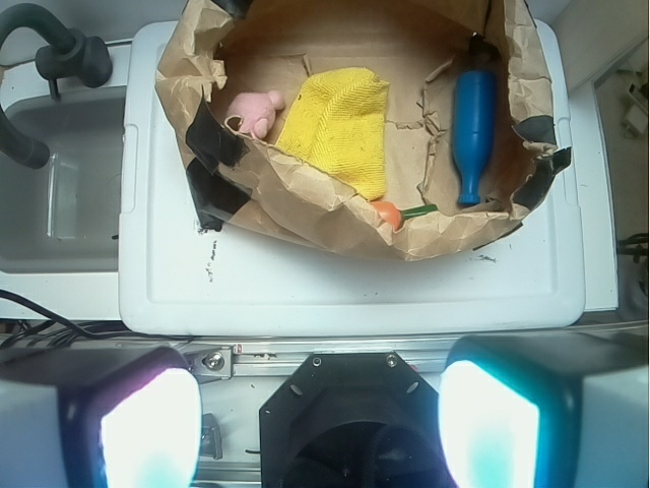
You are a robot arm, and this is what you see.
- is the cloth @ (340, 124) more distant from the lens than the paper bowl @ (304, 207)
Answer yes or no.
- Yes.
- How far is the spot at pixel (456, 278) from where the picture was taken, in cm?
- ~29.2 centimeters.
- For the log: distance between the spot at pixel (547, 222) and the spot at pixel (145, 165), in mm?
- ~376 millimeters.
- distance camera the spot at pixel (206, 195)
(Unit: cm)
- ~24.9 centimeters.
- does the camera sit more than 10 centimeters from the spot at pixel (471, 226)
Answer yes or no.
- Yes.
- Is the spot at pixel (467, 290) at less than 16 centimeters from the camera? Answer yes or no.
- No.
